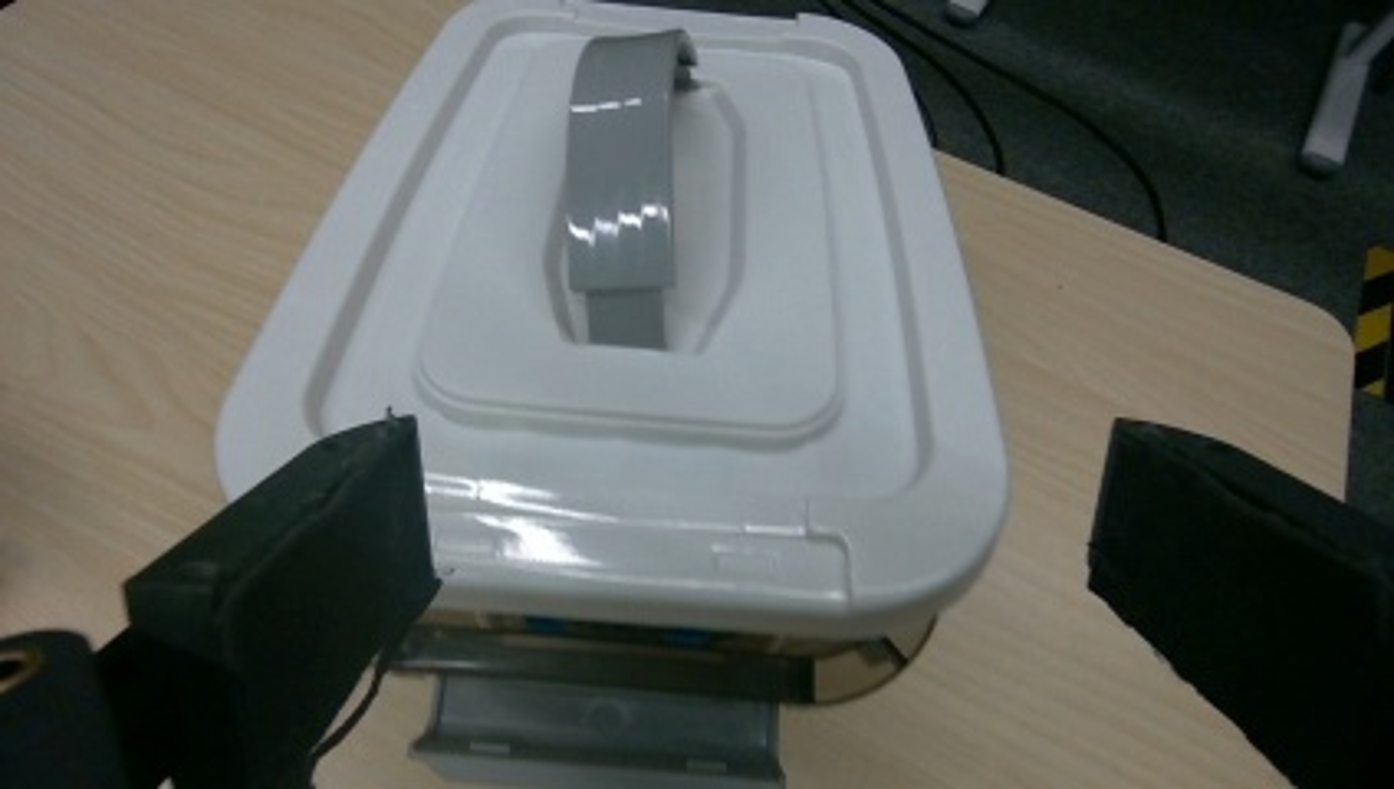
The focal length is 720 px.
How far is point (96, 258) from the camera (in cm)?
35.9
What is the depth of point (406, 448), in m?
0.081
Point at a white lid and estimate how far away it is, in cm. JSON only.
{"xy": [741, 481], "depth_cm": 18.2}
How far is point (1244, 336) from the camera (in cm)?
37.9
